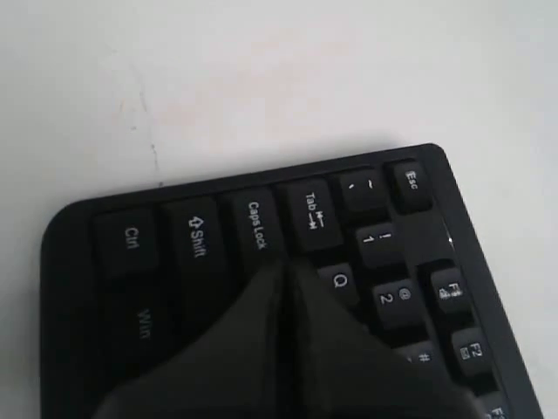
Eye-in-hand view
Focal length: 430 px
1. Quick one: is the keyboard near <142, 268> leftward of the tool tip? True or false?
true
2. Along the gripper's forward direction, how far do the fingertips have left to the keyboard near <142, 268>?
around 8 millimetres
